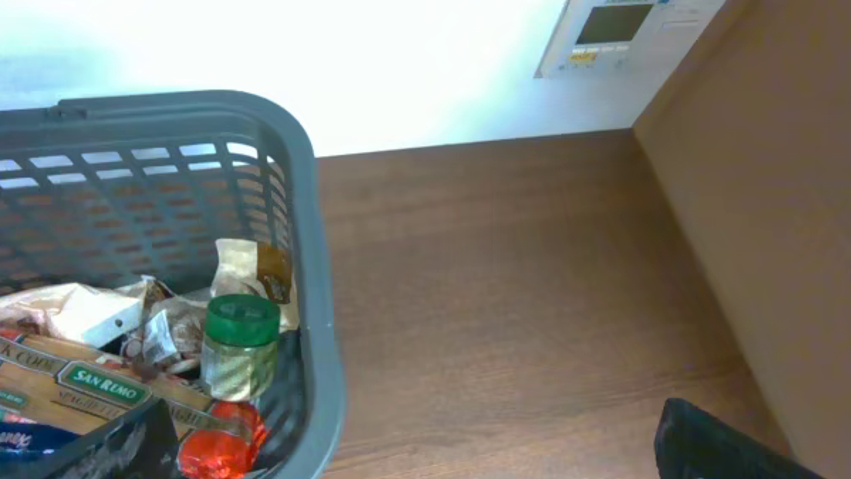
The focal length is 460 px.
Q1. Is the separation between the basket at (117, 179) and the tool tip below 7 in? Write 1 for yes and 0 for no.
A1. 0

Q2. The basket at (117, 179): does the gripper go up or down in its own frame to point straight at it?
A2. down

